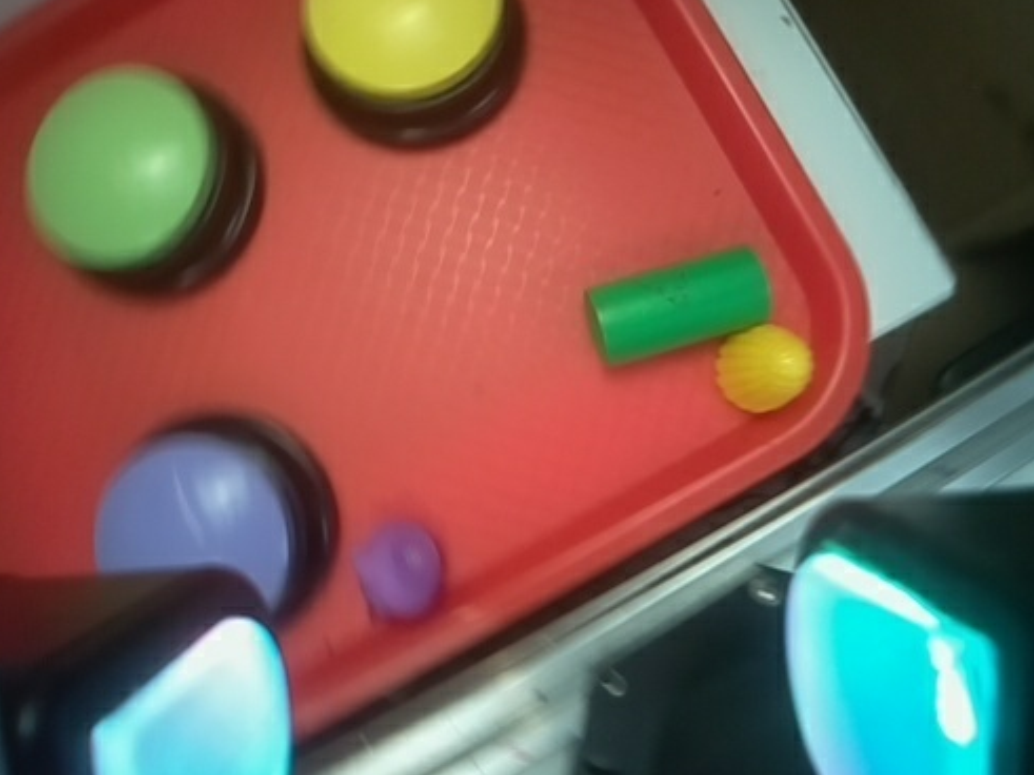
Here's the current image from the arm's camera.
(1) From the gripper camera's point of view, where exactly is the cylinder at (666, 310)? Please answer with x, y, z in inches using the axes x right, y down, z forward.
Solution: (1.8, -0.7, 9.7)
